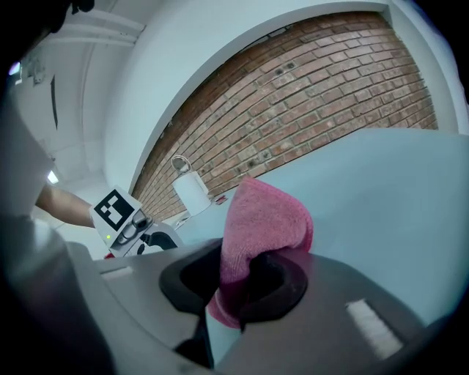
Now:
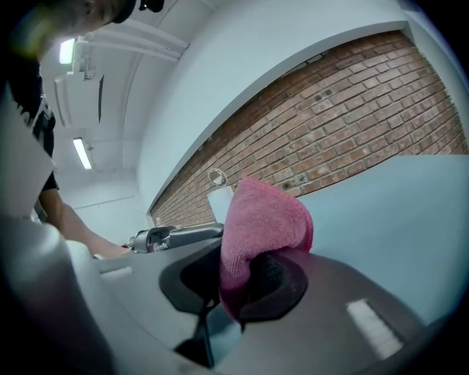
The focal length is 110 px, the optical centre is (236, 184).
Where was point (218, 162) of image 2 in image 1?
[181, 148]
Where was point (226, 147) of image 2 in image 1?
[187, 131]
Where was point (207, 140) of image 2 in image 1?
[167, 126]
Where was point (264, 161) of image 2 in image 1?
[227, 141]
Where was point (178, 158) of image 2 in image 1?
[140, 150]
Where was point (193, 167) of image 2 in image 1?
[158, 157]
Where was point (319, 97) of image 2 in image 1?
[281, 70]
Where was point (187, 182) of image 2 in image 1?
[155, 173]
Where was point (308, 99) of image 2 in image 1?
[269, 73]
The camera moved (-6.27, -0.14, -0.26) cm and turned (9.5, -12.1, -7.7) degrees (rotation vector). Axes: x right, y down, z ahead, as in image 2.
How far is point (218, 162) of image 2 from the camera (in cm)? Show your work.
Same point in image 1: (181, 148)
Lens distortion: too large to triangulate
Estimated depth ≈ 88.1 cm
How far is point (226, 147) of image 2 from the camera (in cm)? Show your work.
Same point in image 1: (187, 131)
Lens distortion: too large to triangulate
Estimated depth ≈ 81.2 cm
